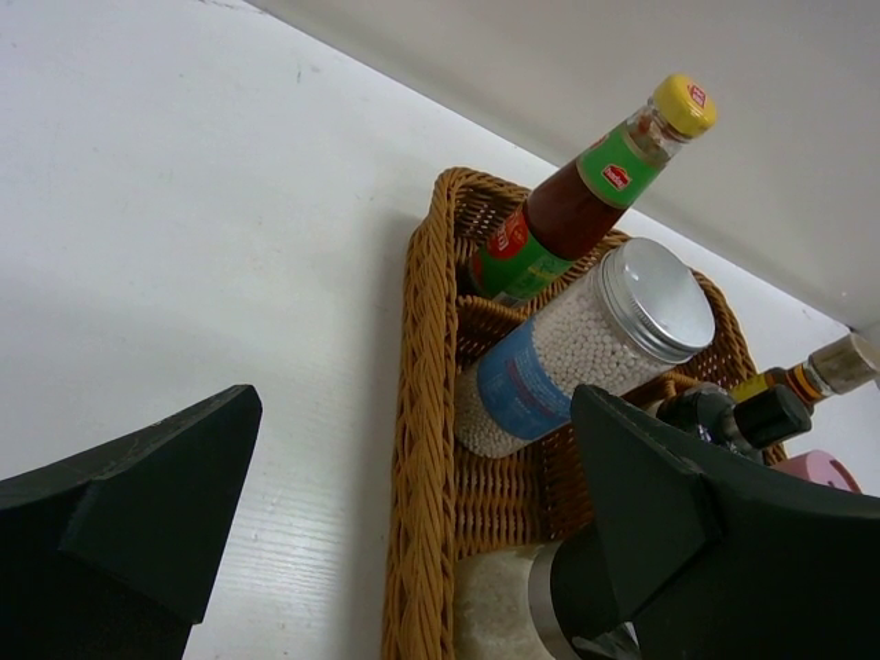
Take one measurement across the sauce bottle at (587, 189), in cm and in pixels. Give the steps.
True span ~ 4.3 cm
Endpoints: (564, 166), (618, 218)
Span in pixels = sqrt((618 - 564)**2 + (218 - 166)**2) = 75 px
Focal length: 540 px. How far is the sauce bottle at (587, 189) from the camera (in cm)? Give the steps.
Depth = focal length * true span / span in pixels = 540 * 4.3 / 75 = 31.0 cm
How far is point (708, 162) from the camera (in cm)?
58.9
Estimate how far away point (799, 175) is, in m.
0.591
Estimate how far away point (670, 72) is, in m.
0.511
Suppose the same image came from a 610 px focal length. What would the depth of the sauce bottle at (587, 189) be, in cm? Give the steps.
Depth = focal length * true span / span in pixels = 610 * 4.3 / 75 = 35.0 cm
